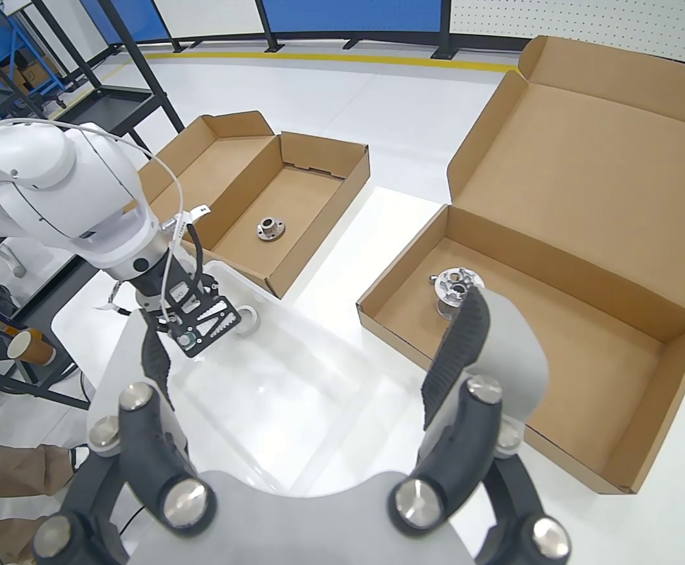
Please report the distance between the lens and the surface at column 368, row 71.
70.0in.
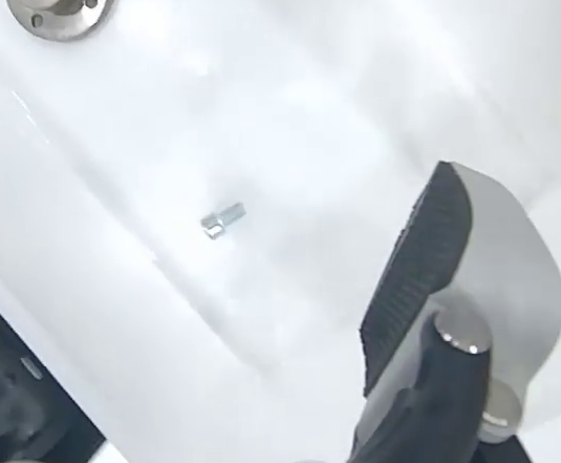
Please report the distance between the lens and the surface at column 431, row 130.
9.5in.
